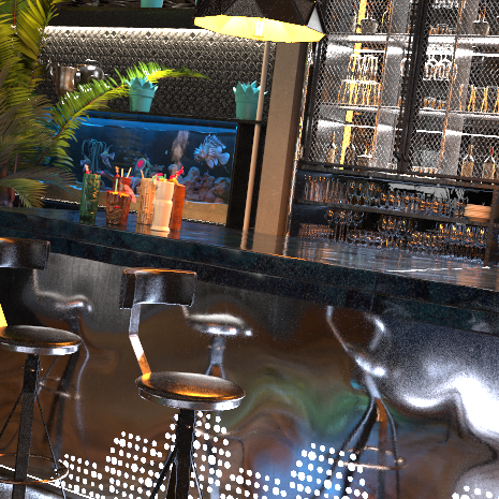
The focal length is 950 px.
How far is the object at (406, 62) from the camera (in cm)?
652.1
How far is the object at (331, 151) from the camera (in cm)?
691.1
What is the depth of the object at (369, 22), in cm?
675.0
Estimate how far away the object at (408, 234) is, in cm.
654.9
